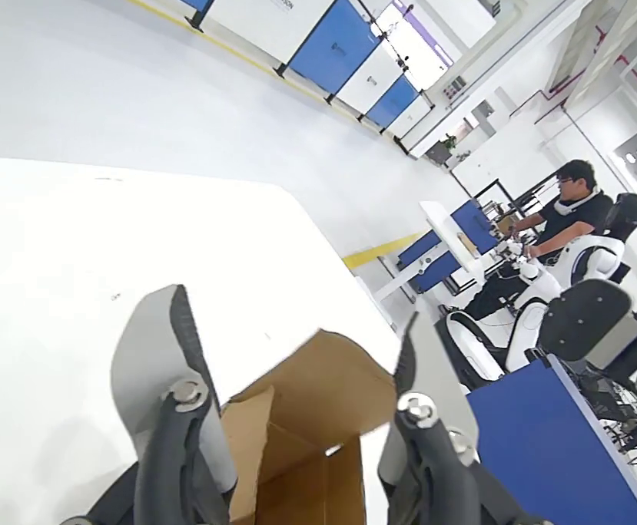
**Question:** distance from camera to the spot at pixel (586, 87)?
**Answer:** roughly 5.94 meters

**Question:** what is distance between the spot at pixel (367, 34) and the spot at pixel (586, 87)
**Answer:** roughly 3.71 meters

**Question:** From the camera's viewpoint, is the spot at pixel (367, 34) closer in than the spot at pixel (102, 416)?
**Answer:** no

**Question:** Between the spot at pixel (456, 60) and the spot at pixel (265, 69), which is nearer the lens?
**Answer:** the spot at pixel (265, 69)

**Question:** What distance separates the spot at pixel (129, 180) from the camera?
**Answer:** roughly 0.40 meters

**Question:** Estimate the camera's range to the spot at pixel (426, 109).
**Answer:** roughly 6.29 meters

